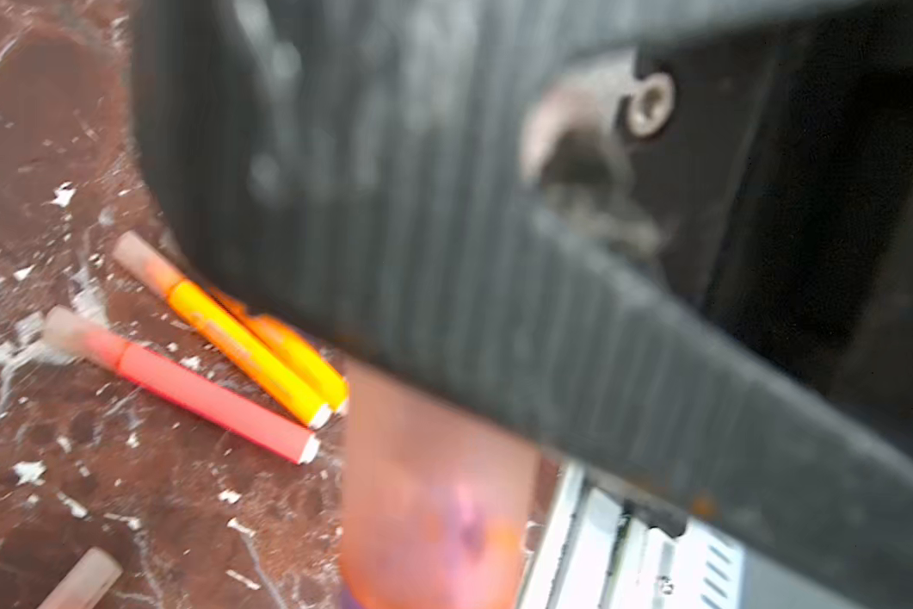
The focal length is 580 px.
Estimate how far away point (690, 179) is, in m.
0.068
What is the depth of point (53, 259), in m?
0.288
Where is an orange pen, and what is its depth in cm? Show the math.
Pixel: (200, 310)
Opposite edges: (118, 240), (326, 421)
Size in the image = √((326 - 118)² + (421 - 240)²) = 276 px
Physical size ≈ 13.7 cm
Depth = focal length × physical size / size in the image = 580 × 13.7 / 276 = 28.8 cm
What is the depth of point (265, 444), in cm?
27.8
